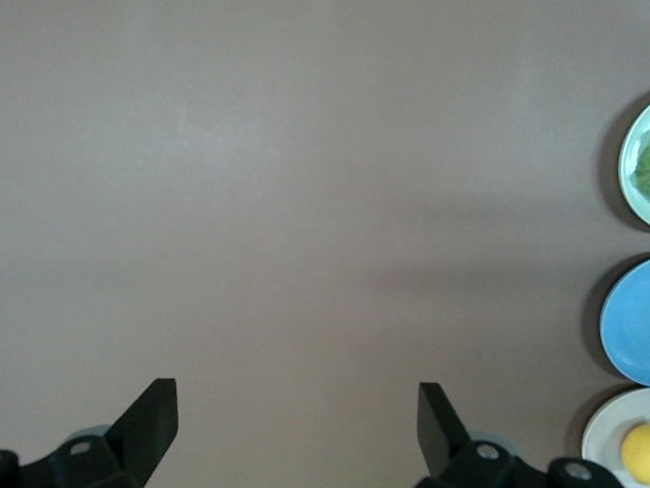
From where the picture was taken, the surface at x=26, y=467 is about 0.11 metres away.
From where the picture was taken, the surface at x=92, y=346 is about 0.62 metres away.
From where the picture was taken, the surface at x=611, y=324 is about 0.58 metres away.
